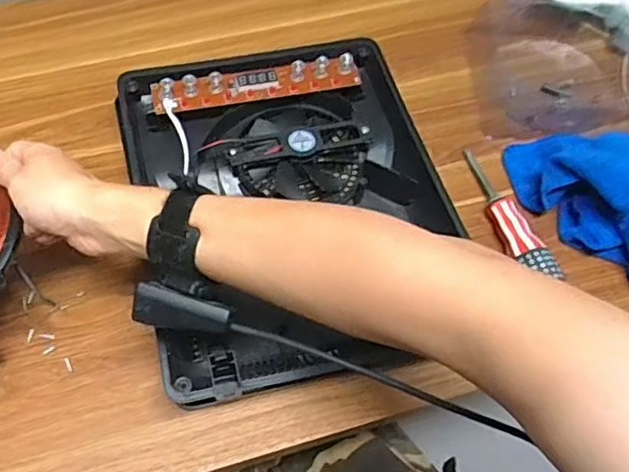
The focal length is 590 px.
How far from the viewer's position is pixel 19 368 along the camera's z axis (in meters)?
0.47

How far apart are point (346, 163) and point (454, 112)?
0.522 ft

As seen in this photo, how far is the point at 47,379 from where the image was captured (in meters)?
0.47

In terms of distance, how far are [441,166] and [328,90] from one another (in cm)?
14.9

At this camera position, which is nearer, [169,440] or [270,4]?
[169,440]

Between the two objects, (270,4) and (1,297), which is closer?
(1,297)

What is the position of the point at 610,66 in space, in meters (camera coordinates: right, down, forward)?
(0.350, -0.204, 0.779)

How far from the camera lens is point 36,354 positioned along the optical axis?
0.48 meters

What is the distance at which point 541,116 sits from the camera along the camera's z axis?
705 millimetres

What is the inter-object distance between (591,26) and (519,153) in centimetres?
24.6

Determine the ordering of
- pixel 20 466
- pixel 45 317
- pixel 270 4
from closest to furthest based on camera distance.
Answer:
pixel 20 466, pixel 45 317, pixel 270 4

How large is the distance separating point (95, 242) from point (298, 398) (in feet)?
0.69

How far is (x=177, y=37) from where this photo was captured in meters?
0.71

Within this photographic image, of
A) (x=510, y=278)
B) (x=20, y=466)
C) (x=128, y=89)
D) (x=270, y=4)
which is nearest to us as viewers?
(x=510, y=278)

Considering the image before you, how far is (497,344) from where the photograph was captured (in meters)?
0.29

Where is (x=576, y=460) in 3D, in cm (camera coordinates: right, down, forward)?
(11.1, 9.8, 27.1)

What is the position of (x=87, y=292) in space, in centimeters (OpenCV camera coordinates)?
(-20.7, 5.2, 51.5)

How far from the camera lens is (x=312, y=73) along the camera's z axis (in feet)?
2.03

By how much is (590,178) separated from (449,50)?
0.832 feet

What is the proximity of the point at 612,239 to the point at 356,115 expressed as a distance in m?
0.27

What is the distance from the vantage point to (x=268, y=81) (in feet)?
1.98

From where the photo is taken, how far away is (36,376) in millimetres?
470

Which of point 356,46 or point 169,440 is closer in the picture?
point 169,440
